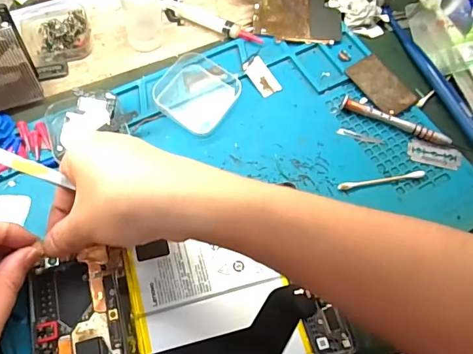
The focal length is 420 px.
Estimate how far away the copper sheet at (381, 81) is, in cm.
38.0
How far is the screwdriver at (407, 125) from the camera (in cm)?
36.0
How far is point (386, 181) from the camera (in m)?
0.338
